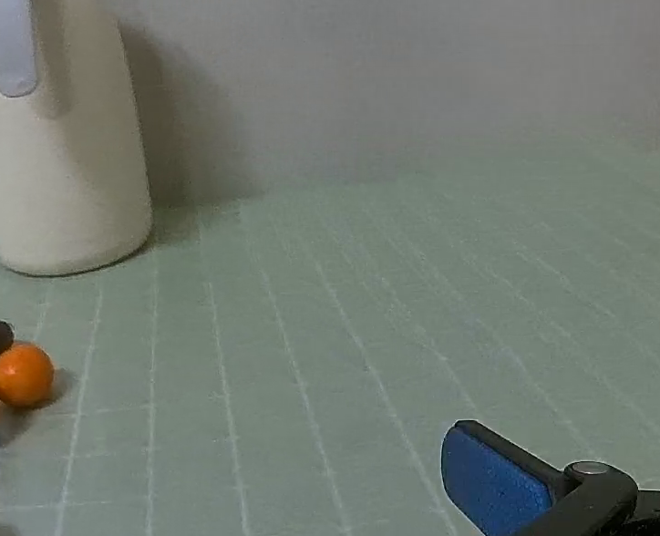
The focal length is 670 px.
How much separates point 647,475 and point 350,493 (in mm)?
125

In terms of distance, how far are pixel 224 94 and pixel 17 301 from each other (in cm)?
26.6

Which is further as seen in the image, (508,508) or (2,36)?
(2,36)

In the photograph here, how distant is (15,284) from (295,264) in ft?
0.663

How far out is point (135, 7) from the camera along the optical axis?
1.783ft

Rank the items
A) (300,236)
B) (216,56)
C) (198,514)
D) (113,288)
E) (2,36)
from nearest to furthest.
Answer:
(198,514) < (2,36) < (113,288) < (300,236) < (216,56)

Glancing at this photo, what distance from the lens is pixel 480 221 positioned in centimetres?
52.1

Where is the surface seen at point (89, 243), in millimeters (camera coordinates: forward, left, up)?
(463, 169, 17)

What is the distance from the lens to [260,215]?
1.828 feet

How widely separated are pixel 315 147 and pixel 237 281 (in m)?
0.217

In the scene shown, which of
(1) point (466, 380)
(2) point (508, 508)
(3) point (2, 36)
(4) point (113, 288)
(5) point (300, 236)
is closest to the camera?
(2) point (508, 508)

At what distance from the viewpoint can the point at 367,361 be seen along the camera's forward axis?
0.349m

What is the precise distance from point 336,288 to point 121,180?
17.5 cm

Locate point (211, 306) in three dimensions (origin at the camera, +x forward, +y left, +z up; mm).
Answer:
(414, 72, -24)

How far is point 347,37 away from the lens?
1.939 ft

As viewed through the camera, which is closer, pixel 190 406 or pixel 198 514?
pixel 198 514

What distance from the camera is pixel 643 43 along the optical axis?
0.653 meters

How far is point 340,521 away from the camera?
0.245 m

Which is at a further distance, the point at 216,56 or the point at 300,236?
the point at 216,56

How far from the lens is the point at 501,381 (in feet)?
1.068

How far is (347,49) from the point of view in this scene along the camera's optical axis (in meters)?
0.595

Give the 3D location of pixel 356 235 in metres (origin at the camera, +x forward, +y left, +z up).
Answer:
(0.505, -0.020, 0.024)

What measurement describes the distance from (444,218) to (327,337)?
197 mm
